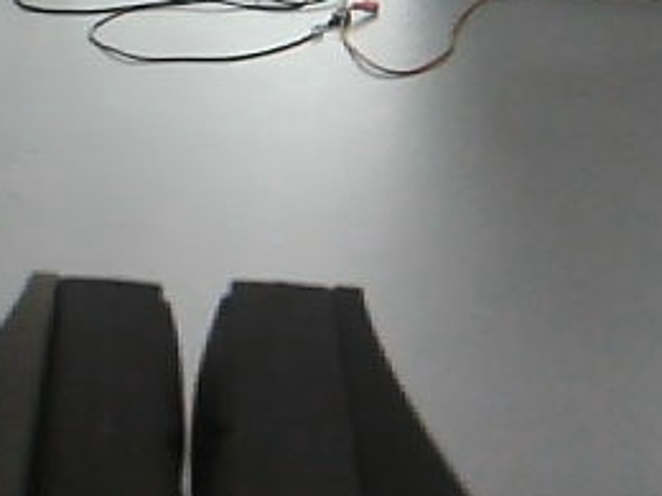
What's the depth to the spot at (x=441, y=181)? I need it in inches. about 72.3 in
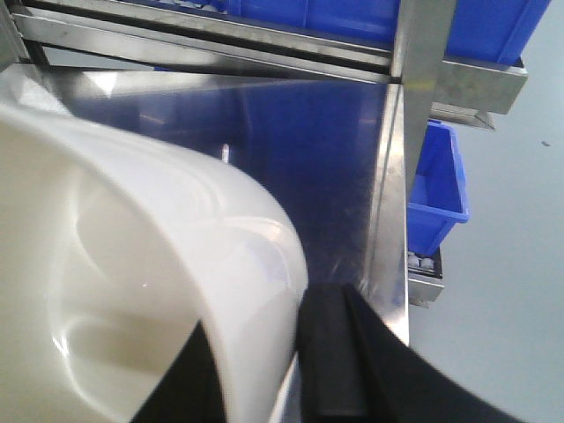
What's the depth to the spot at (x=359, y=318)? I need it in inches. about 3.8 in
